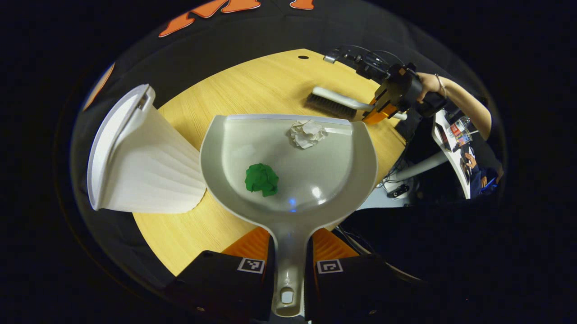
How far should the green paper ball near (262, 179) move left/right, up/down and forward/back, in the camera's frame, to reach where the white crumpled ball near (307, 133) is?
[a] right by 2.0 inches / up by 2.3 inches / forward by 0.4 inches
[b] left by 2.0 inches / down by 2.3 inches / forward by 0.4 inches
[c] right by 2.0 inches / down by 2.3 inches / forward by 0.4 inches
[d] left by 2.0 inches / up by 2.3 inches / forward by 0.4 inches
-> [a] right by 2.0 inches / up by 2.3 inches / forward by 0.4 inches
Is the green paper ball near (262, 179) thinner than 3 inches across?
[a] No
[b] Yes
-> [b] Yes
